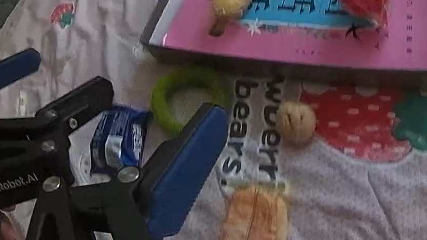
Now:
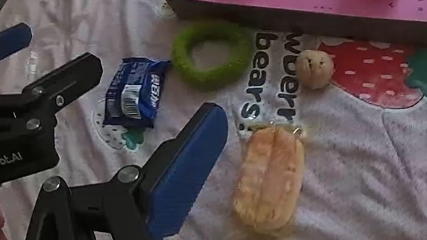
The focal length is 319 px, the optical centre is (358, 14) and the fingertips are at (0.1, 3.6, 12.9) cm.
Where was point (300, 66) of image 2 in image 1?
[280, 121]
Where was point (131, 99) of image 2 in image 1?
[113, 152]
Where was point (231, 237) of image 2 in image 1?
out of view
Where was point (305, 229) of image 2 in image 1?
out of view
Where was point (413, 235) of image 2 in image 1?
out of view
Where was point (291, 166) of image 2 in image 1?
[272, 229]
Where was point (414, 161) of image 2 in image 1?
[401, 220]
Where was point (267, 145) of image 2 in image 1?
[249, 207]
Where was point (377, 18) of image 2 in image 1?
[362, 64]
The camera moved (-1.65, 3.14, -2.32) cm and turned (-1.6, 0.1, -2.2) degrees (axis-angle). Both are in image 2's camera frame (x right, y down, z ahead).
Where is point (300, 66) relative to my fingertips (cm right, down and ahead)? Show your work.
Same point in image 1: (280, 121)
Lens distortion: too large to triangulate
Depth ≈ 25.9 cm
Right of the camera = (x − centre x) × depth ÷ focal length = (300 − 358) × 25.9 ÷ 319 = -4.7 cm
Down from the camera = (y − centre y) × depth ÷ focal length = (66 − 14) × 25.9 ÷ 319 = 4.2 cm
From the fingertips = (right, down, depth) − fingertips = (-4.7, 4.2, 25.9) − (0.1, 3.6, 12.9) = (-4.8, 0.6, 13.0) cm
Between the fingers? no
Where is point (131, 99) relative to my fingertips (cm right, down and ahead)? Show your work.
Same point in image 1: (113, 152)
Lens distortion: too large to triangulate
Depth ≈ 22.8 cm
Right of the camera ≈ -20.7 cm
Down from the camera ≈ 7.8 cm
From the fingertips = (right, down, depth) − fingertips = (-20.7, 7.8, 22.8) − (0.1, 3.6, 12.9) = (-20.8, 4.2, 9.9) cm
Between the fingers? no
